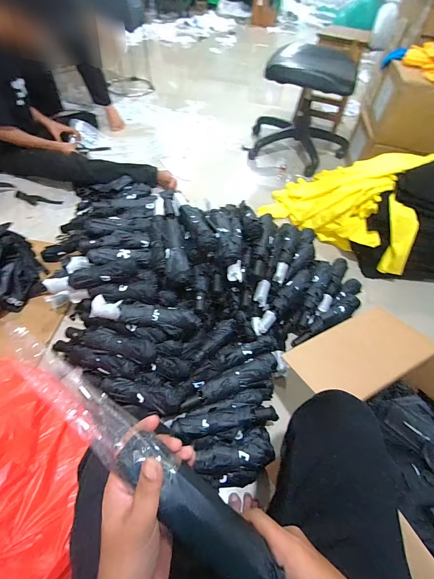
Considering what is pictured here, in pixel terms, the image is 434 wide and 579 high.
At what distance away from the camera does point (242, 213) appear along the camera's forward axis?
1.023 meters

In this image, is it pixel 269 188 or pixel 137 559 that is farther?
pixel 269 188

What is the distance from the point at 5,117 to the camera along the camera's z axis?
129.8cm

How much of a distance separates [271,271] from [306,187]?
0.635 m

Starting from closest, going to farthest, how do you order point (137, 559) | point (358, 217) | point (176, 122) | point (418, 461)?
point (137, 559), point (418, 461), point (358, 217), point (176, 122)

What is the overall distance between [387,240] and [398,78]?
72.6cm

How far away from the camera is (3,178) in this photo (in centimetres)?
138.6

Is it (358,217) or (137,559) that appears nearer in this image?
(137,559)

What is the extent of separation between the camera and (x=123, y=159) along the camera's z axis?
1.456 metres

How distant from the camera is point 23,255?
3.162 feet

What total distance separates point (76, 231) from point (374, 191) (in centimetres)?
118.6

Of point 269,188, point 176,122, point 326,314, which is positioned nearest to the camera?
point 326,314

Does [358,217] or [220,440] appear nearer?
[220,440]

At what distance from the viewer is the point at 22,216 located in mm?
1249

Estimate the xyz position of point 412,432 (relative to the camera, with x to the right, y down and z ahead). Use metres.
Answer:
(0.523, 0.383, 0.771)

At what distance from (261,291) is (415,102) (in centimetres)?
108.6

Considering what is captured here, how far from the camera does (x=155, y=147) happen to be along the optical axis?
1.591 meters

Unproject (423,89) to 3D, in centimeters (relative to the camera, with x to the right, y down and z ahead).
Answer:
(83.5, -80.9, 116.0)

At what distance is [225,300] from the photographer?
93.3 centimetres

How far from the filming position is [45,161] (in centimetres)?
141.9

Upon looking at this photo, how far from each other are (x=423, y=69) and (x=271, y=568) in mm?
1754

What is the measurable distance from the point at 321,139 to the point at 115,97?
55.64 inches

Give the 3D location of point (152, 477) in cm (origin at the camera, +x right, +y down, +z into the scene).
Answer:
(-5.9, 17.3, 26.5)
